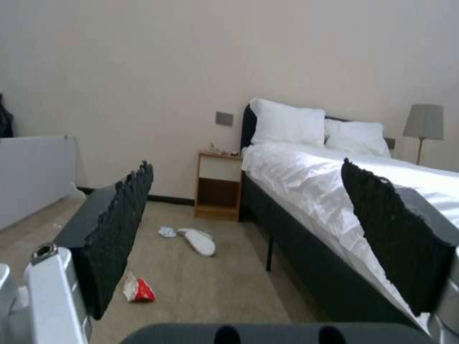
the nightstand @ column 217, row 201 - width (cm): 39.6
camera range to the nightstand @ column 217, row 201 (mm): 2118
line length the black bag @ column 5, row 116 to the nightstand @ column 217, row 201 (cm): 185.5
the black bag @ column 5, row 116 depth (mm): 1929
